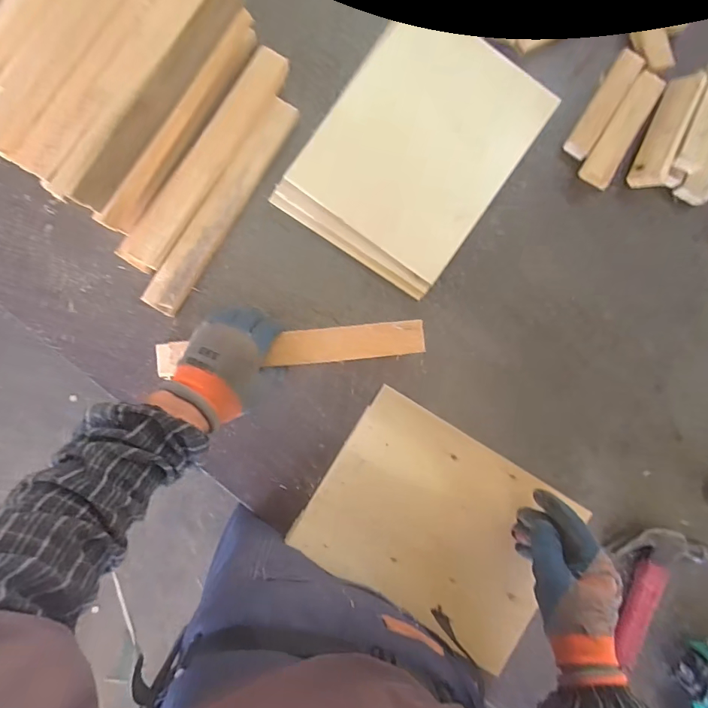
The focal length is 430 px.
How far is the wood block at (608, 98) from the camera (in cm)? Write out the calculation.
Edge pixels: (636, 53), (570, 156)
Physical span: about 16.3 cm
Apparent span = sqrt((636 - 570)^2 + (156 - 53)^2) = 122 px
Depth = focal length * physical span / apparent span = 430 * 16.3 / 122 = 57.5 cm
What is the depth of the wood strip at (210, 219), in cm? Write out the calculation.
Edge pixels: (291, 104), (155, 308)
Physical span: about 30.4 cm
Apparent span = sqrt((291 - 155)^2 + (308 - 104)^2) = 245 px
Depth = focal length * physical span / apparent span = 430 * 30.4 / 245 = 53.4 cm
